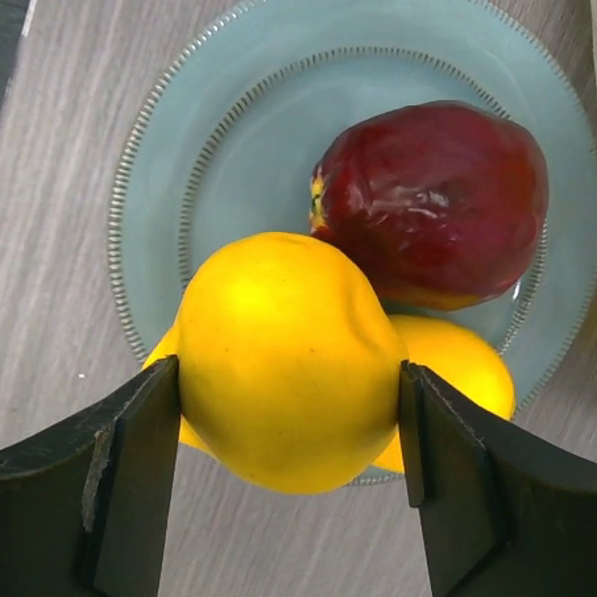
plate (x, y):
x=148, y=173
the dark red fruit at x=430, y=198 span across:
8 cm
